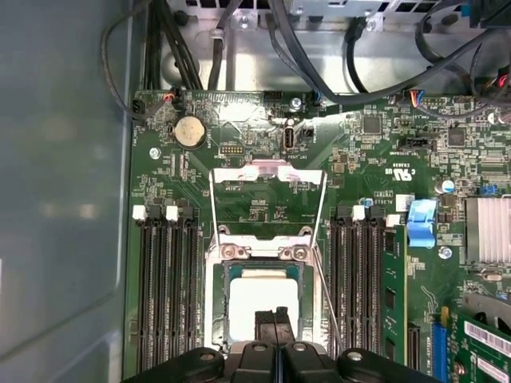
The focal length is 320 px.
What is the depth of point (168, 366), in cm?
9.4
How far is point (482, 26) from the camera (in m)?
0.171
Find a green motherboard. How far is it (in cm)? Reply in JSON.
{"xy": [259, 189], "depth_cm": 21.2}
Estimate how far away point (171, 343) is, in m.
0.203
